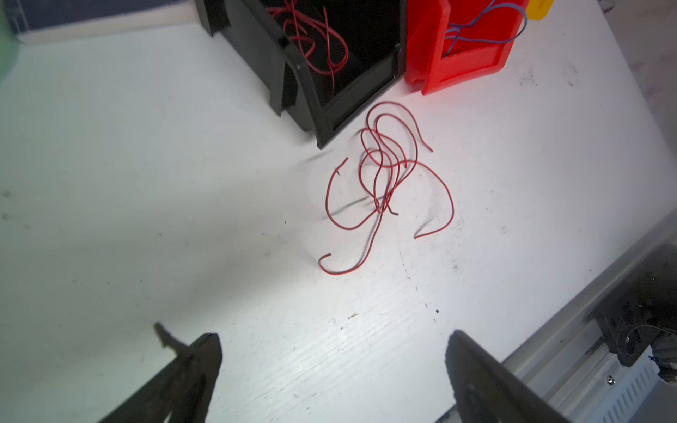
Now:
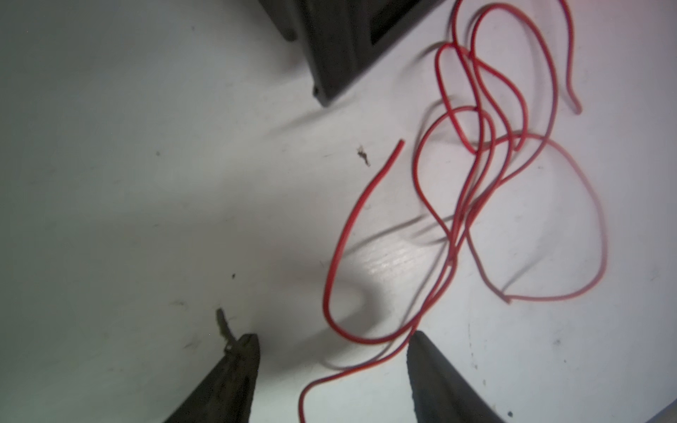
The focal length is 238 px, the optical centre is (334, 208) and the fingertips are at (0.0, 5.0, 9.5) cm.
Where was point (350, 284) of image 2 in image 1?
[337, 227]
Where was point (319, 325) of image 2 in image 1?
[324, 247]
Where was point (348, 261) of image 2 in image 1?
[335, 216]
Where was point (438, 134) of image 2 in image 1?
[367, 163]
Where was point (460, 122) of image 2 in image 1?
[374, 157]
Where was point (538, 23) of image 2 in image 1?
[403, 120]
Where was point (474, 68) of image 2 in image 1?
[378, 136]
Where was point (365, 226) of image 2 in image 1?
[341, 201]
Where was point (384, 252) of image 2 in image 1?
[351, 212]
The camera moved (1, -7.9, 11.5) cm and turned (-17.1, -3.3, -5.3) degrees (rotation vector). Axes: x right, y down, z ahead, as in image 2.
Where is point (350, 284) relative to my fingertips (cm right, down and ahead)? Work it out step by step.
Match in image 1: (337, 227)
Lens distortion: small
With the camera's turn undone = (337, 227) rotated by (17.1, 3.3, 5.3) degrees = (353, 156)
Disparity in y = 156 − 284 = -128 px
Pixels from centre = 156 − 208 = -52 px
Depth = (focal length × move down − pixels from centre × move ahead) / disparity = (238 × (-7.9) − (-52) × 11.5) / (-128) = (-1880.2 − (-598)) / (-128) = -1282.2 / (-128) = 10.0 cm
Right of the camera ≈ 0.7 cm
Down from the camera ≈ 3.0 cm
Offset = (right, down, depth) − fingertips = (0.7, 3.0, 10.0) − (0.0, 5.0, 9.5) = (0.7, -2.0, 0.5) cm
If I closed now, would that point be between the fingertips? maybe
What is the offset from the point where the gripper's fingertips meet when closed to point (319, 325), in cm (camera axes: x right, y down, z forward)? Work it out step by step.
Match in image 1: (324, 247)
Lens distortion: small
With the camera's turn undone = (324, 247) rotated by (17.1, 3.3, 5.3) degrees = (338, 175)
Disparity in y = 175 − 325 = -150 px
Pixels from centre = 175 − 208 = -33 px
Depth = (focal length × move down − pixels from centre × move ahead) / disparity = (238 × (-7.9) − (-33) × 11.5) / (-150) = (-1880.2 − (-379.5)) / (-150) = -1500.7 / (-150) = 10.0 cm
Right of the camera ≈ -0.6 cm
Down from the camera ≈ 4.6 cm
Offset = (right, down, depth) − fingertips = (-0.6, 4.6, 10.0) − (0.0, 5.0, 9.5) = (-0.6, -0.4, 0.5) cm
If I closed now, would that point be between the fingertips? maybe
